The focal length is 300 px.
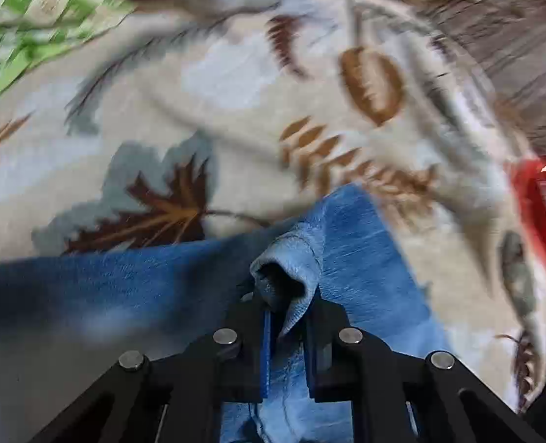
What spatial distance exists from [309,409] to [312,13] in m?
0.43

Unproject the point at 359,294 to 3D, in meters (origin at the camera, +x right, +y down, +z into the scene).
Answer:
(0.044, 0.038, 0.148)

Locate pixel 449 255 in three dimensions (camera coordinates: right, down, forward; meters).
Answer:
(0.156, 0.032, 0.234)

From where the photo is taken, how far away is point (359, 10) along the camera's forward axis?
0.41 metres

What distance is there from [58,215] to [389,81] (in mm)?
370

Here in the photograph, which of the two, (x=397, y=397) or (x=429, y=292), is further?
(x=429, y=292)

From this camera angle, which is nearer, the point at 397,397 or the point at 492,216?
the point at 397,397

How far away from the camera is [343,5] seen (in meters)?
0.41

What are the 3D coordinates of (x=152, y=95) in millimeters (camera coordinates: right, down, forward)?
(-102, -104, 223)

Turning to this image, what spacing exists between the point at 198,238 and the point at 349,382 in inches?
5.44

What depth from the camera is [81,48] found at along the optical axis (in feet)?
0.74

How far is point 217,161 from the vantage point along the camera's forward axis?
213 millimetres

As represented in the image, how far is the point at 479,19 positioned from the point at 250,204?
643 mm

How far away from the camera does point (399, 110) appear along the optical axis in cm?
30.1

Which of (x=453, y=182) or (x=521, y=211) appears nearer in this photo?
(x=453, y=182)

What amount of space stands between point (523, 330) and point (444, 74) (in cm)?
38.7

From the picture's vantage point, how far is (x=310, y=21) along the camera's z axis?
33.1cm

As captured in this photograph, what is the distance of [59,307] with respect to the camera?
0.11 meters

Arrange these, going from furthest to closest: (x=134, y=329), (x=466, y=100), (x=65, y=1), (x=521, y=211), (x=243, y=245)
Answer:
1. (x=466, y=100)
2. (x=521, y=211)
3. (x=65, y=1)
4. (x=243, y=245)
5. (x=134, y=329)

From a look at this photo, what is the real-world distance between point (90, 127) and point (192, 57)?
122 millimetres

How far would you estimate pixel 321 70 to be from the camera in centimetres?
29.4

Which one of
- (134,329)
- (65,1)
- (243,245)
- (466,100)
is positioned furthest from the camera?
(466,100)

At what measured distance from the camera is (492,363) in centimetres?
19.4
